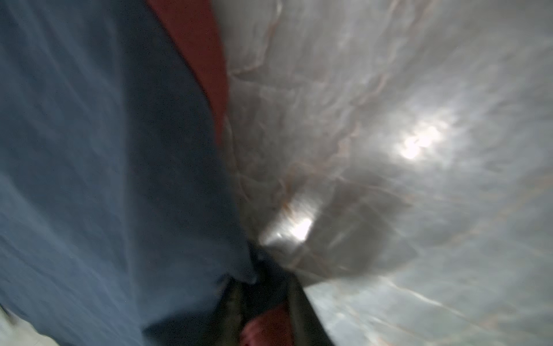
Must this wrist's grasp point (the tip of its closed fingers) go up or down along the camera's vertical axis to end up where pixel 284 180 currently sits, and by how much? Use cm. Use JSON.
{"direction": "up", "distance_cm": 4.8}

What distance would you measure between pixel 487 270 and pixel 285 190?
0.069 m

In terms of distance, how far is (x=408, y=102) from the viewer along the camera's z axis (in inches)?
1.94

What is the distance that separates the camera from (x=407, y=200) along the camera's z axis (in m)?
0.060

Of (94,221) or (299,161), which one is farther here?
(94,221)

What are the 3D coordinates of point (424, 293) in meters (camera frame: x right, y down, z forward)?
(0.061, 0.043, 0.073)

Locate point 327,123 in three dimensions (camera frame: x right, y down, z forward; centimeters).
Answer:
(1.9, -1.4, 5.8)

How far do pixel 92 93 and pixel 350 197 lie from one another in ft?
0.305

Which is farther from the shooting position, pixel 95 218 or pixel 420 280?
pixel 95 218

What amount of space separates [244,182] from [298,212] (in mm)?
24

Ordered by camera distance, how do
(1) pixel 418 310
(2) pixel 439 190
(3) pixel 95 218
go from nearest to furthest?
(2) pixel 439 190
(1) pixel 418 310
(3) pixel 95 218

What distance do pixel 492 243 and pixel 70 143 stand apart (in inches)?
6.02

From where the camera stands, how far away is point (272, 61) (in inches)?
2.17

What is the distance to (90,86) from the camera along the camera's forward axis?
0.064 m

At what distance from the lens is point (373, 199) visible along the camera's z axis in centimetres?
6.3

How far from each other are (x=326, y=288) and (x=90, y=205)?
119 millimetres

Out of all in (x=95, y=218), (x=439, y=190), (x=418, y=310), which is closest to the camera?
(x=439, y=190)

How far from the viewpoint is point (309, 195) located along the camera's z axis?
2.77 inches

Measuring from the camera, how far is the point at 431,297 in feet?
0.240

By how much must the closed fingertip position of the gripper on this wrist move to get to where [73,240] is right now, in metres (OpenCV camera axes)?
(-0.114, -0.012, 0.022)

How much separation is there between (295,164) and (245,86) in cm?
2.9

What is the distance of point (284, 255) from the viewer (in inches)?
3.45

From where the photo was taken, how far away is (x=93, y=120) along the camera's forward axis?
0.070m

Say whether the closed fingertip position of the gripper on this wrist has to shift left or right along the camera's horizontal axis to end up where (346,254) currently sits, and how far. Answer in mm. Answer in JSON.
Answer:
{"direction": "right", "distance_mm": 33}

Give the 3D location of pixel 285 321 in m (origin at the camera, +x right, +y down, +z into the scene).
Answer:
(0.008, 0.056, 0.078)

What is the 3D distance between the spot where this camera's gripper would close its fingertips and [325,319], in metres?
0.038
